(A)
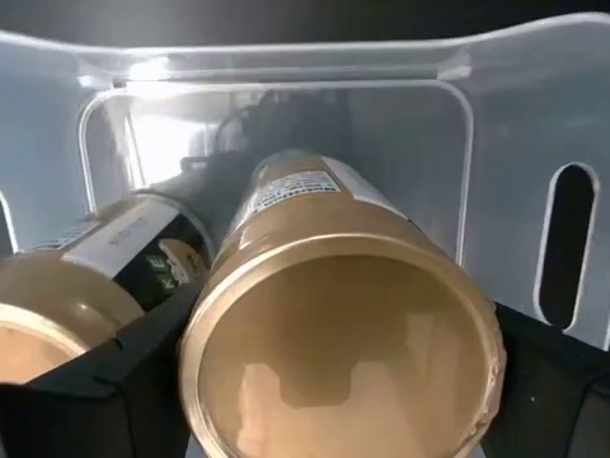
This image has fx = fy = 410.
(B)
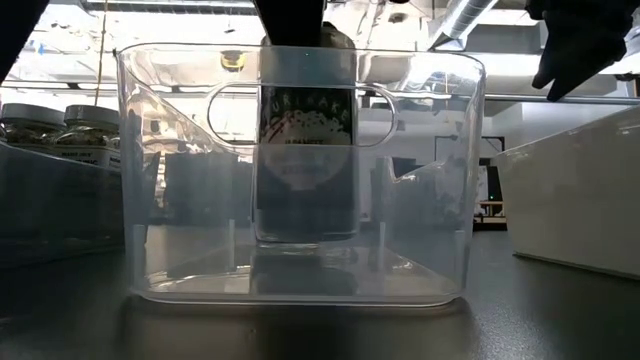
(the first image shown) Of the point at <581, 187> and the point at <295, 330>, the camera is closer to the point at <295, 330>.
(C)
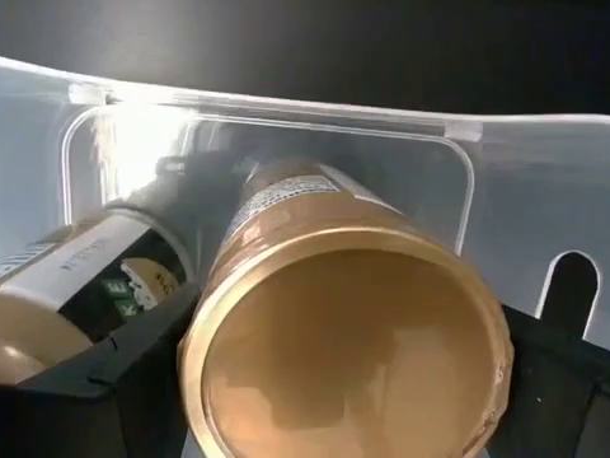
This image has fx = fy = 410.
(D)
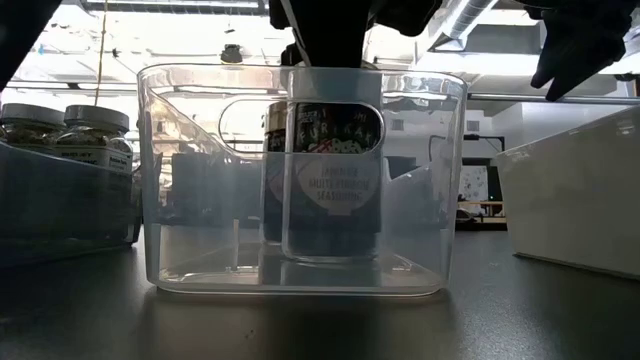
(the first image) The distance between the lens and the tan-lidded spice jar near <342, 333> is 7.6 centimeters.
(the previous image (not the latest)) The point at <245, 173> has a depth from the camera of 17.0 centimeters.
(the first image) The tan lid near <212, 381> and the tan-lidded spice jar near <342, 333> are 2.5 centimeters apart.
